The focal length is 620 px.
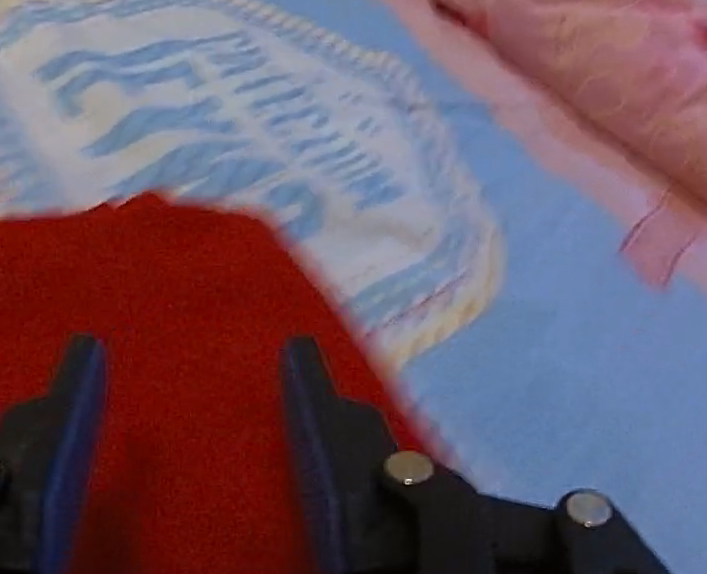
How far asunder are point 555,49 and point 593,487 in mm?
399

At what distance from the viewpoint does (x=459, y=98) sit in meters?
0.464

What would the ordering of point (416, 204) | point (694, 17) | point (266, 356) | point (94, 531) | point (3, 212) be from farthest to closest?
point (694, 17), point (416, 204), point (3, 212), point (266, 356), point (94, 531)

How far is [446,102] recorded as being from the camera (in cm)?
45.1

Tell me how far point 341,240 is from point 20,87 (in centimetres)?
18.9

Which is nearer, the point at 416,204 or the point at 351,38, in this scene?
the point at 416,204

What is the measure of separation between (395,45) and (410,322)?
0.278m

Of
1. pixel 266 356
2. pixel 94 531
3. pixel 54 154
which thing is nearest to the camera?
pixel 94 531

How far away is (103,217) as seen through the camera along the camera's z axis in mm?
208

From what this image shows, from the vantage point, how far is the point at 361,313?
287 mm

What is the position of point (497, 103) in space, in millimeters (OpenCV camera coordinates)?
(126, -146, 488)

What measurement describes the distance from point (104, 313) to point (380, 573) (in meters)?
0.143

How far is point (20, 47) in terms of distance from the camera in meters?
0.292

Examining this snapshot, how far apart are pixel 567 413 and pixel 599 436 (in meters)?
0.022

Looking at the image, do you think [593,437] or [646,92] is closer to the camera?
[593,437]

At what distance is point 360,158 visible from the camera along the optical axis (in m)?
0.358

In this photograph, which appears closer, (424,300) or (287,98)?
(424,300)

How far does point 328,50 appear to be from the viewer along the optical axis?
0.426 meters

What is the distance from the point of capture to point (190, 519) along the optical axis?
15.1 centimetres

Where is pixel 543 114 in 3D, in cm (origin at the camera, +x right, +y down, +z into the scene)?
(17.5, -14.4, 51.3)

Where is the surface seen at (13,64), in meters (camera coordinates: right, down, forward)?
(-0.184, -0.122, 0.282)

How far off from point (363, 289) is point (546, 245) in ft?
0.497

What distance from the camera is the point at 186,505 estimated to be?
0.501 feet
